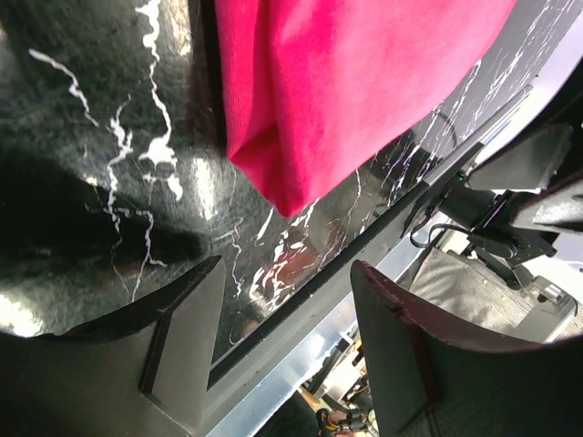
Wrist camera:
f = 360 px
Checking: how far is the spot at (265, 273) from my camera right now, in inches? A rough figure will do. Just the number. 9
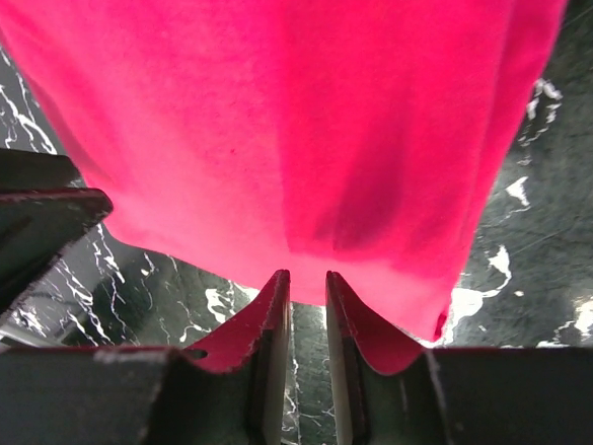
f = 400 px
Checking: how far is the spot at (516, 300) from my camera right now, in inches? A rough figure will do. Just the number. 6
